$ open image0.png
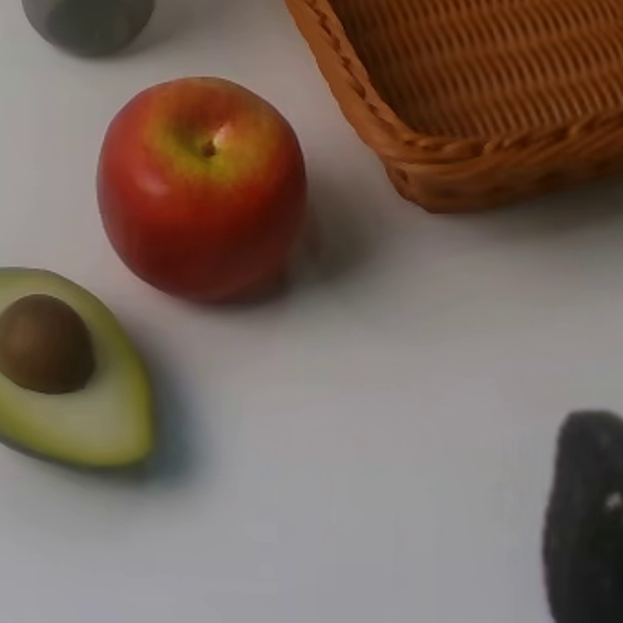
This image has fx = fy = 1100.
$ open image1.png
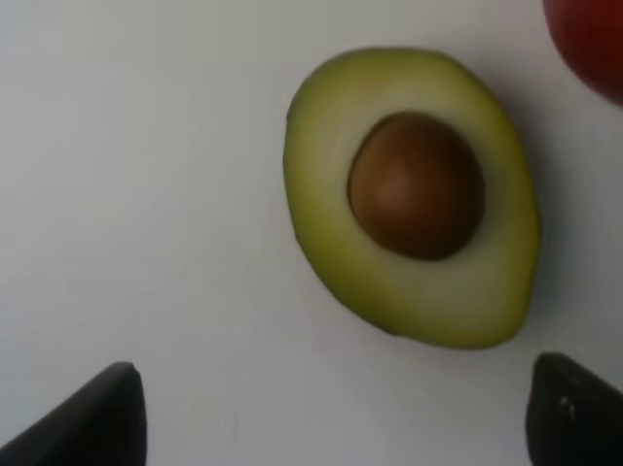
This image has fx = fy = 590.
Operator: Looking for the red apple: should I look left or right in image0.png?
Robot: Left
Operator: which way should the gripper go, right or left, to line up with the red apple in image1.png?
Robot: Right
